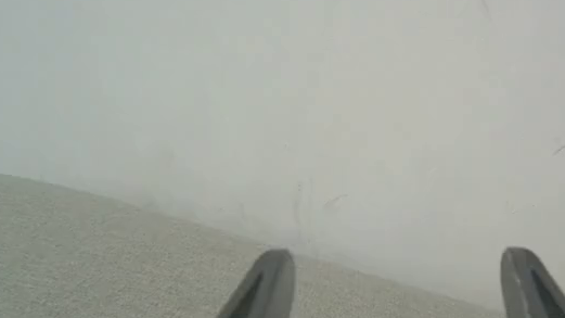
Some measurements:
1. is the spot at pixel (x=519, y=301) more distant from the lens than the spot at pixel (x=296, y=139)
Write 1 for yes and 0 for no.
0
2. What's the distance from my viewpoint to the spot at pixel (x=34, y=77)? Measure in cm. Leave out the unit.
61.0
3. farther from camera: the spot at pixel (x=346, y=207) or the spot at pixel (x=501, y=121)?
spot at pixel (x=346, y=207)
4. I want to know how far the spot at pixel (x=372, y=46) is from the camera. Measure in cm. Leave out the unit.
49.8
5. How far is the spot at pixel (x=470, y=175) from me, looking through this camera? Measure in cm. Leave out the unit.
51.3
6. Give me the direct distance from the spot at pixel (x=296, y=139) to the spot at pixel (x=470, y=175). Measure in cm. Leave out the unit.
17.8
